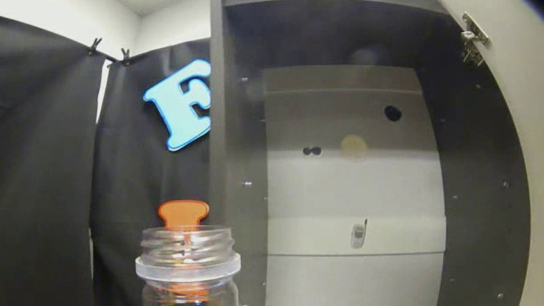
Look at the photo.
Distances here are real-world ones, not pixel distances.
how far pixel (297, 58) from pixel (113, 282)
About 83.0 centimetres.
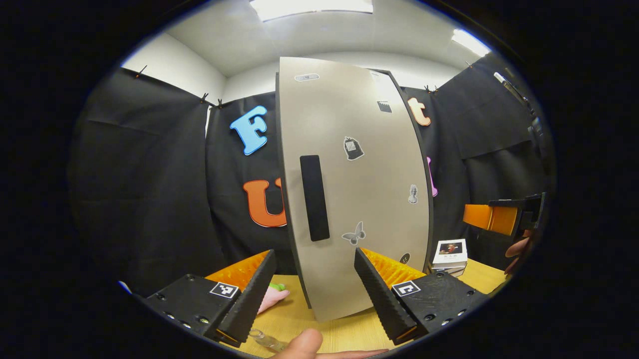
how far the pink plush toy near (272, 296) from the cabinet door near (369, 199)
About 51.7 centimetres.
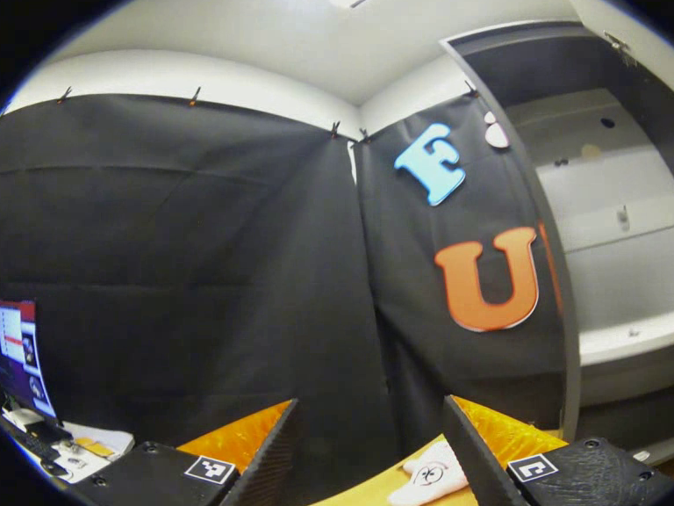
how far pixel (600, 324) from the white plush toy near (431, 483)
About 46.5 centimetres.
